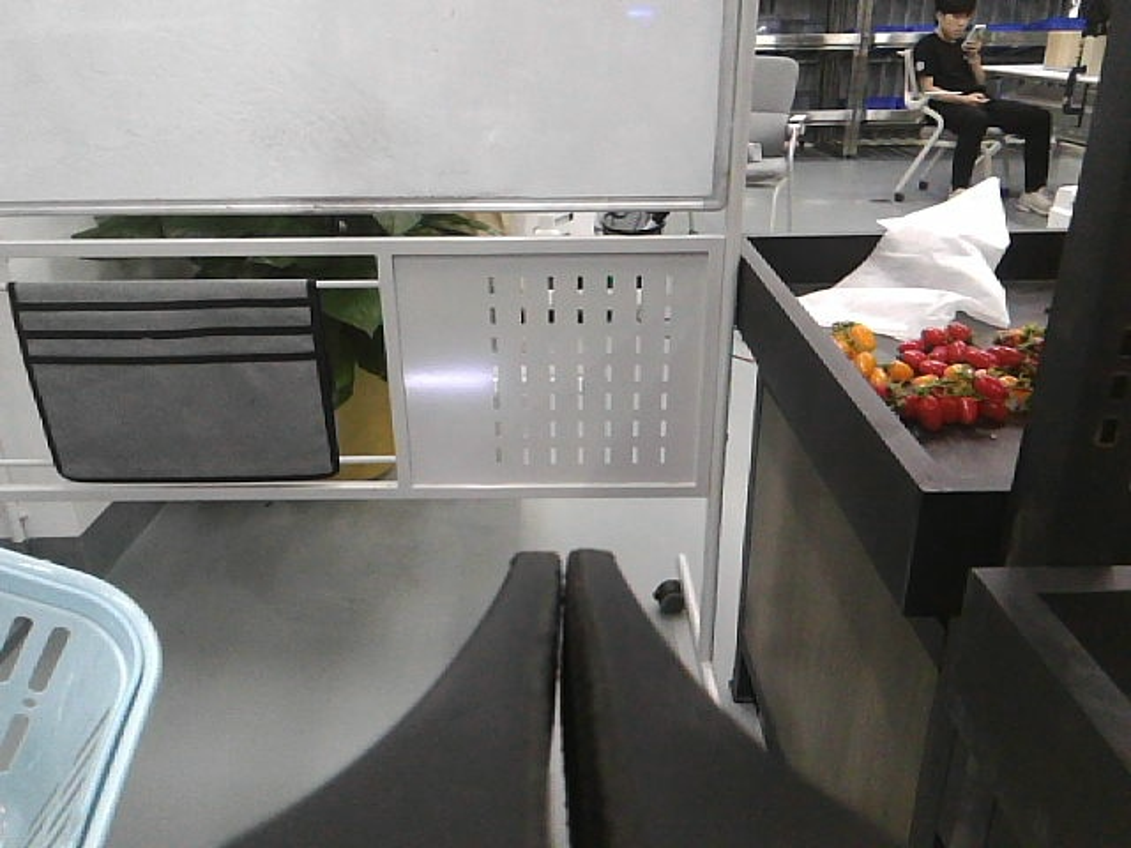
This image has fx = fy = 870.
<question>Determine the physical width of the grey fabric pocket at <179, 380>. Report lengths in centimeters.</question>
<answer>41.0 centimeters</answer>
